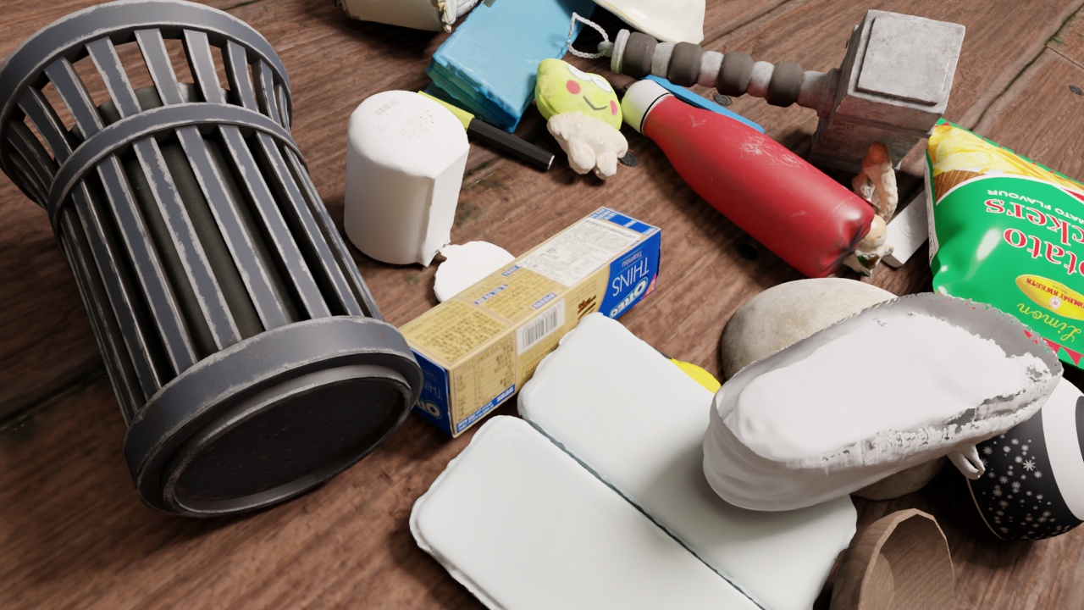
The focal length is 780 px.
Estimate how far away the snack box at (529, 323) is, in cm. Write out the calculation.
Opposite edges: (415, 406), (660, 228)
True size across the view ≈ 19.8 cm
Size in the image = sqrt((660 - 415)^2 + (406 - 228)^2) = 303 px
Depth = focal length * true size / size in the image = 780 * 19.8 / 303 = 51.0 cm
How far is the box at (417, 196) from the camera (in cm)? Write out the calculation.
Opposite edges: (440, 102), (440, 302)
True size across the view ≈ 13.3 cm
Size in the image = 302 - 102 = 200 px
Depth = focal length * true size / size in the image = 780 * 13.3 / 200 = 51.9 cm
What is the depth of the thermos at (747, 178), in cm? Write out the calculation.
Opposite edges: (626, 94), (855, 252)
True size across the view ≈ 23.6 cm
Size in the image = sqrt((855 - 626)^2 + (252 - 94)^2) = 278 px
Depth = focal length * true size / size in the image = 780 * 23.6 / 278 = 66.2 cm
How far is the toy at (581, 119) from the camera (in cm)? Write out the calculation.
Opposite edges: (548, 59), (607, 179)
True size across the view ≈ 11.5 cm
Size in the image = sqrt((607 - 548)^2 + (179 - 59)^2) = 134 px
Depth = focal length * true size / size in the image = 780 * 11.5 / 134 = 66.9 cm
